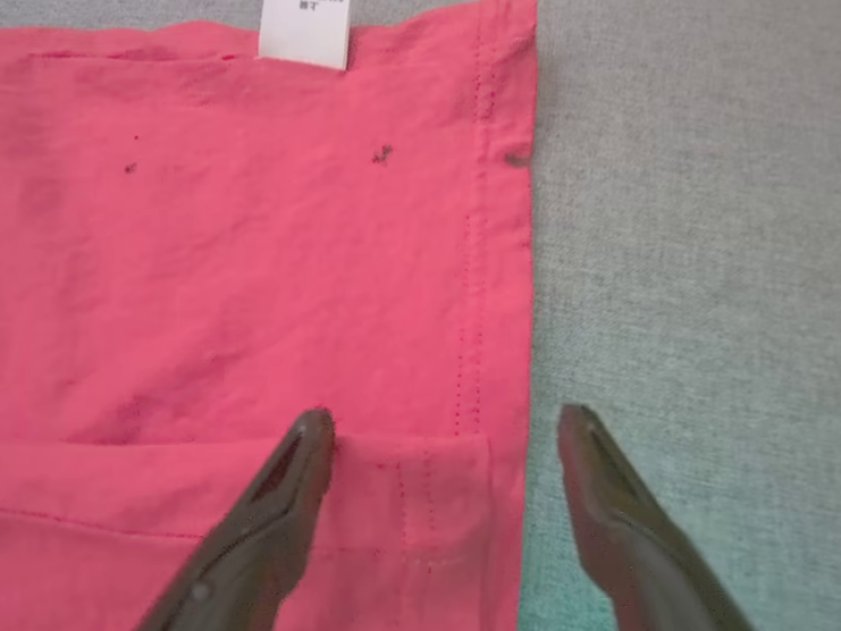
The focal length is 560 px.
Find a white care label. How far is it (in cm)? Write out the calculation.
Location: (304, 11)
Endpoints: (261, 9), (350, 17)
Span in the image = sqrt((350 - 261)^2 + (17 - 9)^2) = 89 px
Physical span ≈ 2.6 cm
Distance from the camera = focal length * physical span / span in the image = 560 * 2.6 / 89 = 16.4 cm
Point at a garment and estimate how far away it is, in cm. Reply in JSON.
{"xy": [106, 266], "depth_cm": 14.7}
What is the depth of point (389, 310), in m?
0.139
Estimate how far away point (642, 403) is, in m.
0.136
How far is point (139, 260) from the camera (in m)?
0.147
